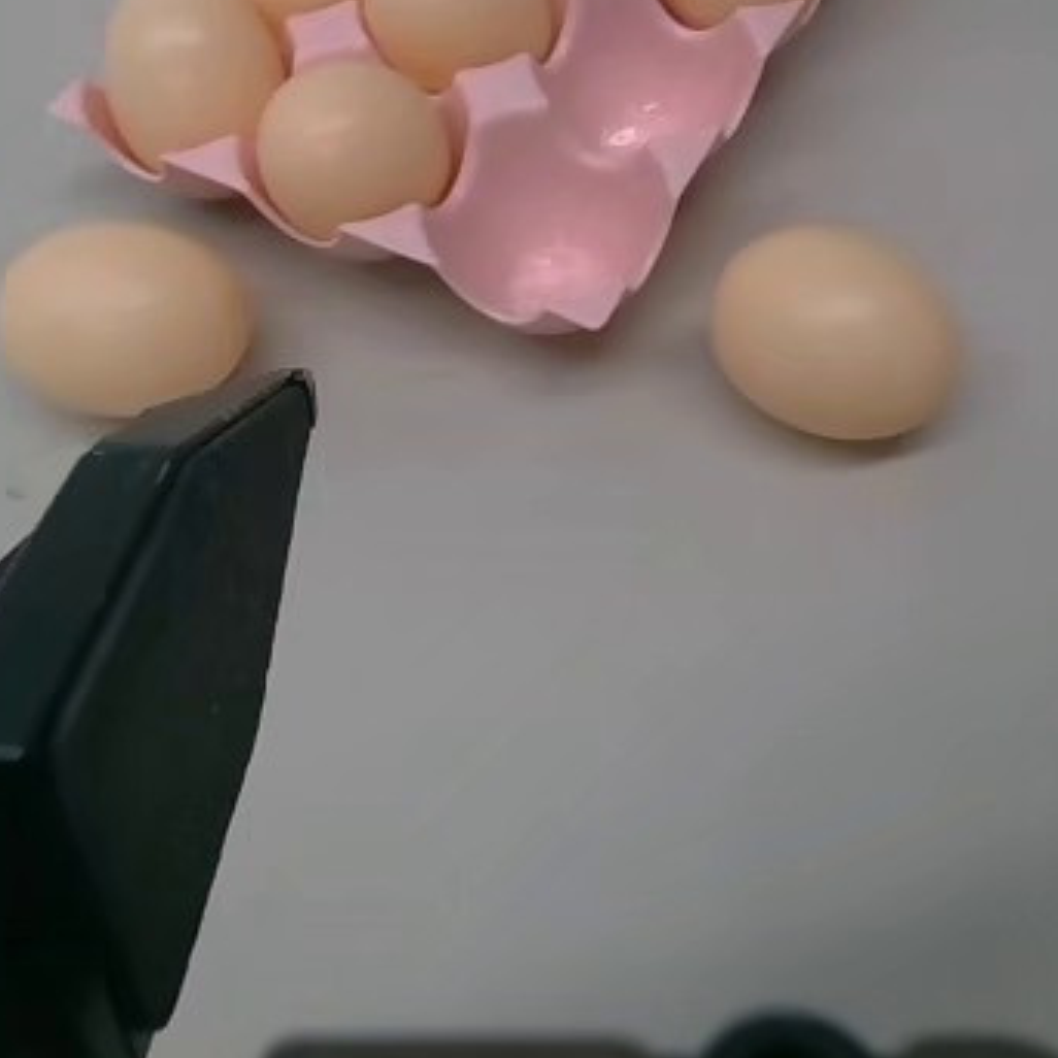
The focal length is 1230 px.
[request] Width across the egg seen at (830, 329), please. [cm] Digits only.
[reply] 4.2
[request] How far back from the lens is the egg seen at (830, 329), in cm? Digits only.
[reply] 20.7
